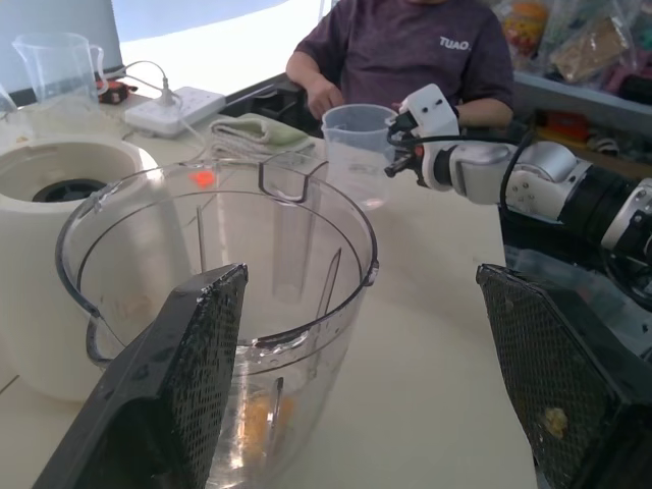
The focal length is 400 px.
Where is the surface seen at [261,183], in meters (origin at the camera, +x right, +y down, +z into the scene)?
(-0.035, -0.036, 0.232)

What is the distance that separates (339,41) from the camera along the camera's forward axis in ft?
3.574

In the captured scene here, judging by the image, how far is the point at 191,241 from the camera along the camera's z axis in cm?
24.5

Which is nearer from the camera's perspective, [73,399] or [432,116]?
[73,399]

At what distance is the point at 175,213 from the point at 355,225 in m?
0.104

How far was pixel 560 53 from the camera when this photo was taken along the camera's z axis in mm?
1220

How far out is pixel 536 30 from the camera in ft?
4.174

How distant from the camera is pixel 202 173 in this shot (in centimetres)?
22.5

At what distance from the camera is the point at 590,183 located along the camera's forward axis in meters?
0.337

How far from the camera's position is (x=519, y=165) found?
36.2cm

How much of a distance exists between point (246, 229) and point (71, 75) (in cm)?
56.5

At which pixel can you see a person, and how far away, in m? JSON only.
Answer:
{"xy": [406, 51], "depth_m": 1.004}

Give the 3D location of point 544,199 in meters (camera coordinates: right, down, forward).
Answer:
(0.199, -0.042, 0.356)

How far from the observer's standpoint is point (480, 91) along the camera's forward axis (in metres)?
1.051

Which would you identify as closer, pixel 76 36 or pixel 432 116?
pixel 432 116

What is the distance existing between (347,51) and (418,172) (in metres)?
0.762

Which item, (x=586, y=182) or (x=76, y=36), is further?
(x=76, y=36)

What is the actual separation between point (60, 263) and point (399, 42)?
1.055 m
